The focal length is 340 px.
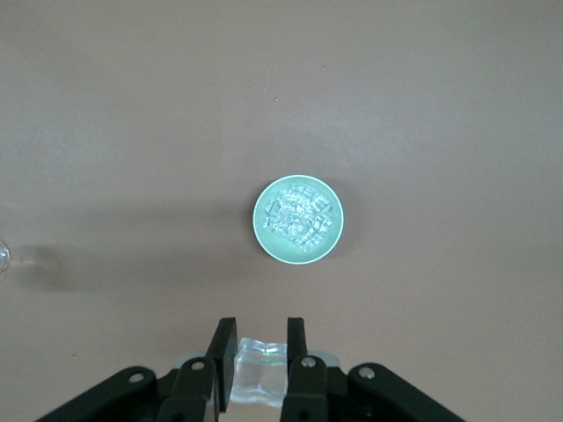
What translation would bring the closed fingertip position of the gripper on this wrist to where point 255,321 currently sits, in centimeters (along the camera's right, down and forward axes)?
(-3.7, 12.7, 42.0)

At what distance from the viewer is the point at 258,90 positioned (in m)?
0.532

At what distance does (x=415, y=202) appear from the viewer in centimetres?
55.4

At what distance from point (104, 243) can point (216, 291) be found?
205 mm

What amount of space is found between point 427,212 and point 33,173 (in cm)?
64.9

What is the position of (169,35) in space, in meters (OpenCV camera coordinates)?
(-0.176, -0.273, 0.521)

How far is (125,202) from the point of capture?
55.8 centimetres

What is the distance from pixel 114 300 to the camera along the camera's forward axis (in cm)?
58.1

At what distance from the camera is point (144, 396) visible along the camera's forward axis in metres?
0.105

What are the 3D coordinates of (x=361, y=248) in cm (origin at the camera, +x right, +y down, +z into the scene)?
(12.9, 6.0, 56.5)

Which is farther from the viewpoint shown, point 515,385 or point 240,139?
point 515,385

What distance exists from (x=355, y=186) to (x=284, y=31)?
265 mm

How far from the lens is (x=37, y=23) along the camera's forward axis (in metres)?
0.520

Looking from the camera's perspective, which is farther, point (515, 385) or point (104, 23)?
point (515, 385)

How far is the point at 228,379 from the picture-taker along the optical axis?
132 millimetres

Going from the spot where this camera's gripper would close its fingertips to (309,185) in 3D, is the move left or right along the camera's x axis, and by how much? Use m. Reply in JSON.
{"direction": "right", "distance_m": 0.050}

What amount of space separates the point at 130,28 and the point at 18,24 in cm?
17.1

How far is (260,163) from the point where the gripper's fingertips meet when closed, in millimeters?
409

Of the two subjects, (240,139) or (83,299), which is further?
(83,299)

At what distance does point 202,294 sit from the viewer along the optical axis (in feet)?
1.896

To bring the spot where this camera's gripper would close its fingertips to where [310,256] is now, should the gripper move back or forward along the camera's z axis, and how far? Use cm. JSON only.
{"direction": "forward", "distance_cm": 36.9}

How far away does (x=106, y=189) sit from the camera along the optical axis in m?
0.555

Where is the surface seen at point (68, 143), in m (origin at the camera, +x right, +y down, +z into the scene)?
(-0.348, -0.111, 0.545)

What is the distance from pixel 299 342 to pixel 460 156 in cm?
51.5

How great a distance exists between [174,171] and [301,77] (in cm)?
25.1
